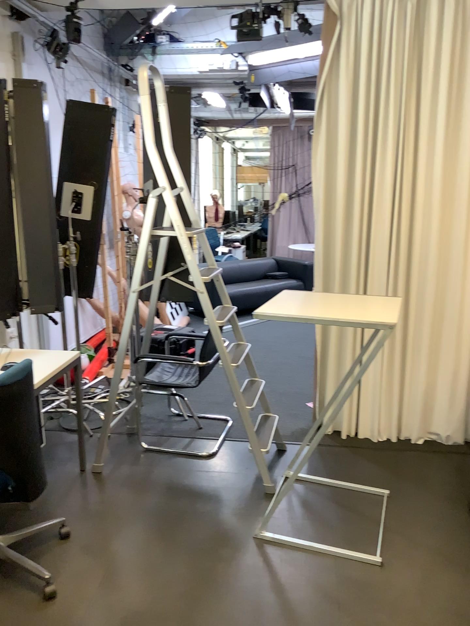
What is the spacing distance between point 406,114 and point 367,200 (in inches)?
20.6

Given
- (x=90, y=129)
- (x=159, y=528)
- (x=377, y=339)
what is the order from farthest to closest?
(x=90, y=129) > (x=159, y=528) > (x=377, y=339)

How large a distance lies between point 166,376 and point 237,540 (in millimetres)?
1422

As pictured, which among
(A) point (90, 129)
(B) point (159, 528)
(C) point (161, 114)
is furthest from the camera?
(A) point (90, 129)

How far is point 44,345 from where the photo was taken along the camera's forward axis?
3.19 meters

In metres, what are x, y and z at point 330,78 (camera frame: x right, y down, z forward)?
(0.56, -1.32, 3.02)

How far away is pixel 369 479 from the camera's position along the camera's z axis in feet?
9.65

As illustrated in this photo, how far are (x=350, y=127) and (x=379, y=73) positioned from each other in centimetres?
33

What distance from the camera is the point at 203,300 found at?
2.82m

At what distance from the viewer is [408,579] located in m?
2.20

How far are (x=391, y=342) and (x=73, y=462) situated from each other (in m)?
2.10

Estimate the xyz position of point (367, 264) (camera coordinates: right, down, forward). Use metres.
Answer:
(0.83, -0.26, 3.25)

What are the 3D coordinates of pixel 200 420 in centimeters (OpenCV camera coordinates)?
(-24, 82, 373)

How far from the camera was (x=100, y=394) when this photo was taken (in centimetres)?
392

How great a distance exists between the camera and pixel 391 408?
3.40m

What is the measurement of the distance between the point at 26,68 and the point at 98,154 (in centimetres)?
91

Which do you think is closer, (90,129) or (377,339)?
(377,339)

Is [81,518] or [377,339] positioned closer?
[377,339]

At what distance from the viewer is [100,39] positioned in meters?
3.96

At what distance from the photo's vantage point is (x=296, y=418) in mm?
3887

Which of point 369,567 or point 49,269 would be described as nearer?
point 369,567

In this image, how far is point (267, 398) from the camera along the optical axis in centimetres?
428

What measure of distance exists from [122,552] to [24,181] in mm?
2081
